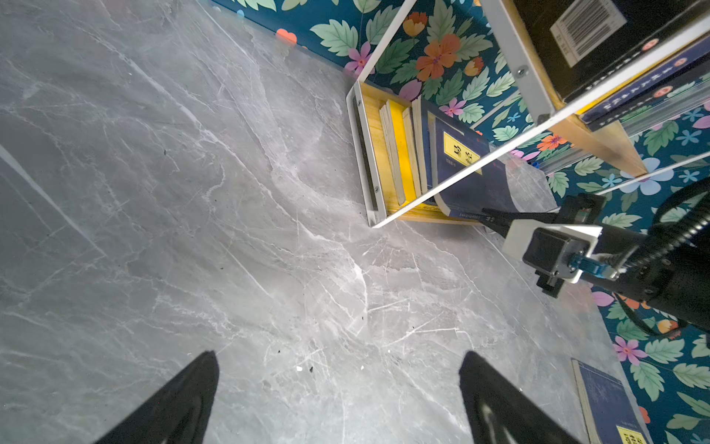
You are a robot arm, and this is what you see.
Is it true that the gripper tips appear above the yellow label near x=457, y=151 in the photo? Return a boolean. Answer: False.
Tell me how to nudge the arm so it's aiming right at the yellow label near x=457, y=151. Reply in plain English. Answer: The gripper is lined up with the yellow label near x=457, y=151 once it moves 161 mm right and 20 mm up.
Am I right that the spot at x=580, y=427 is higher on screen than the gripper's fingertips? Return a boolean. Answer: False.
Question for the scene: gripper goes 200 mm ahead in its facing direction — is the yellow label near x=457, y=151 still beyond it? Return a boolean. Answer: True
